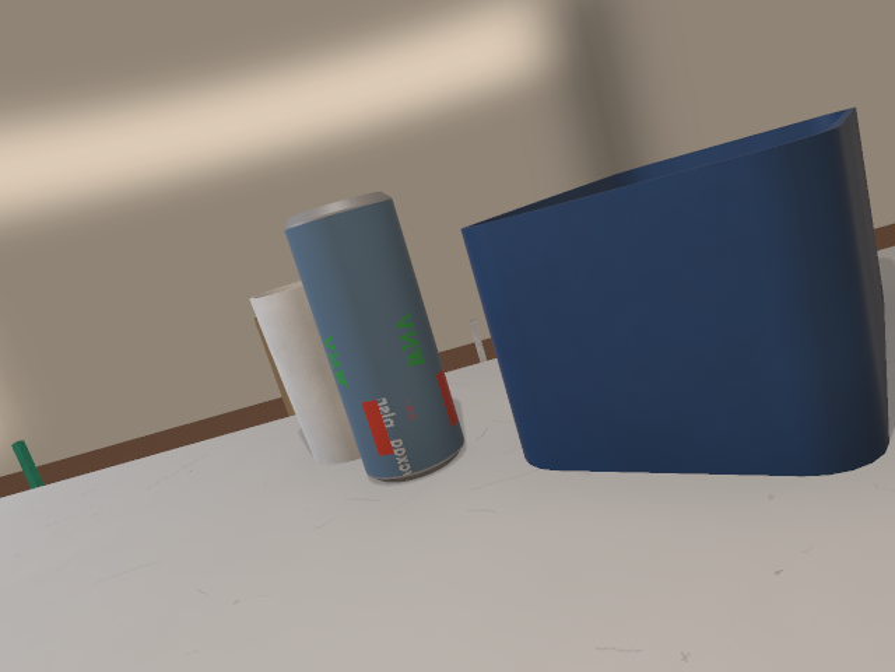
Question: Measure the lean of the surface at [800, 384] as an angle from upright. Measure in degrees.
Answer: 0

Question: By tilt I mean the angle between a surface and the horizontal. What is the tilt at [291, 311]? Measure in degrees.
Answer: 88

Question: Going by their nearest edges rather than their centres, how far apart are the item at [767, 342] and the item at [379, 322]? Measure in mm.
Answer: 33

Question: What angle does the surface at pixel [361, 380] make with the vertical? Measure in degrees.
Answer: 0

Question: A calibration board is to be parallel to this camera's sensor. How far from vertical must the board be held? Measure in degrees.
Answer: 11

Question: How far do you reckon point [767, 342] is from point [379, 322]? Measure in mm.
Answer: 155

